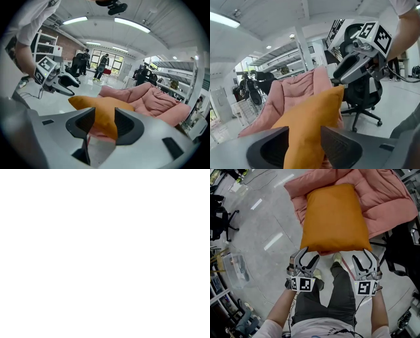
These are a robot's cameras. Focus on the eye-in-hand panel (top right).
Who's closer to the camera, the spot at pixel [347, 57] or the seat at [291, 91]?
Answer: the spot at pixel [347, 57]
How far apart are the spot at pixel [276, 107] and the seat at [291, 91] in real space, point to point?
Answer: 22.6 cm
What's the distance from my viewpoint to the spot at pixel [335, 42]?
Answer: 510.3 cm
What's the range from the camera to the spot at pixel [320, 90]?
Answer: 57.5 cm
Which is closest to the camera between the spot at pixel [358, 55] and the spot at pixel [366, 117]?
Answer: the spot at pixel [358, 55]
Let me know the depth of the spot at pixel [276, 107].
Answer: 60.5 cm
Distance of the spot at pixel [313, 66] from the lens?
Answer: 244.9 cm
